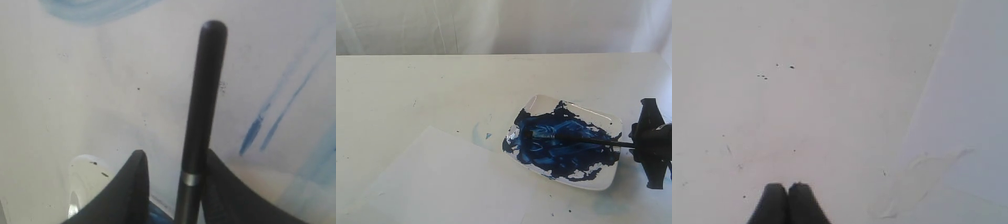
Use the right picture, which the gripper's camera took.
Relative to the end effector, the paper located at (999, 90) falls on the right.
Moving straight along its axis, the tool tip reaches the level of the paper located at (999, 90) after 0.169m.
